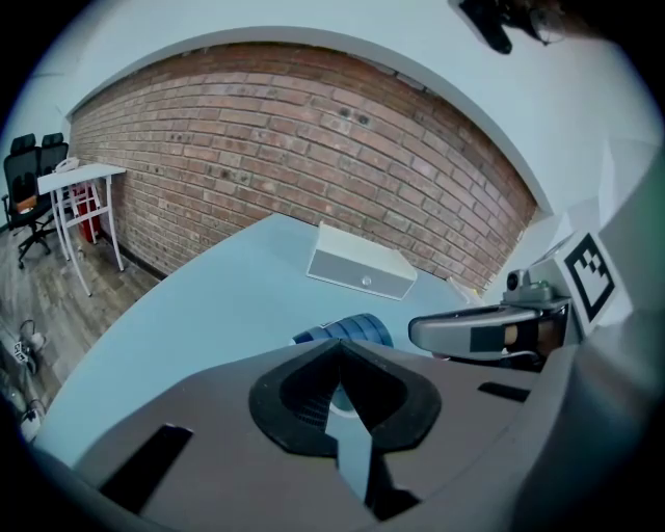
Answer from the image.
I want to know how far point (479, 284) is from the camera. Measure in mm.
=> 720 millimeters
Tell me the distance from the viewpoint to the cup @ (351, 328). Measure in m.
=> 0.144 meters
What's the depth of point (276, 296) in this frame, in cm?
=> 24.0 centimeters
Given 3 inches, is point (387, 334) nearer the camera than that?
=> no
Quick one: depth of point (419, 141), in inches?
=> 17.5 inches
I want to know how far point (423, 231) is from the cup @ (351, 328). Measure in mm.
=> 612 millimeters
